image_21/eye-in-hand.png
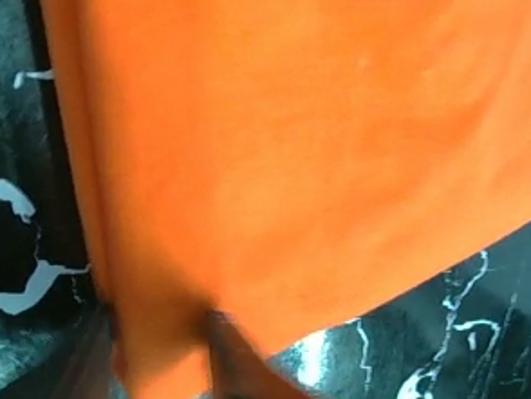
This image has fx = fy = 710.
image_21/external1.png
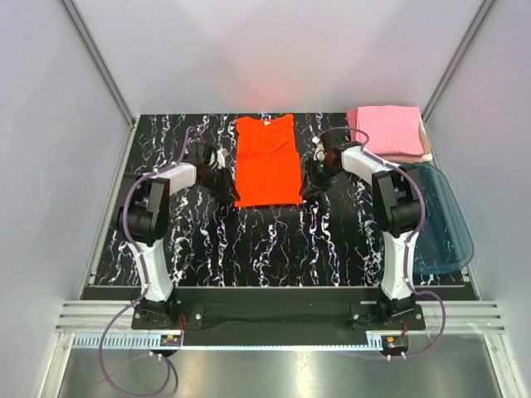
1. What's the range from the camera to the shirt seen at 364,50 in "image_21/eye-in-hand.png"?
0.151 m
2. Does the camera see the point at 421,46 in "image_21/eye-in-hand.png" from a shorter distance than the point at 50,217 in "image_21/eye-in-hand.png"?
no
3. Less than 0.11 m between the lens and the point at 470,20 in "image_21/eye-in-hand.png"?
no
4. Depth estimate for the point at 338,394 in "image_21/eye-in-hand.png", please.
0.231 m
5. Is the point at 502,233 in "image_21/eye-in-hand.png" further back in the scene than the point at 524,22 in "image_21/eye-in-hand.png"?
yes
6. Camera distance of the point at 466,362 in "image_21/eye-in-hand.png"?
0.287 m
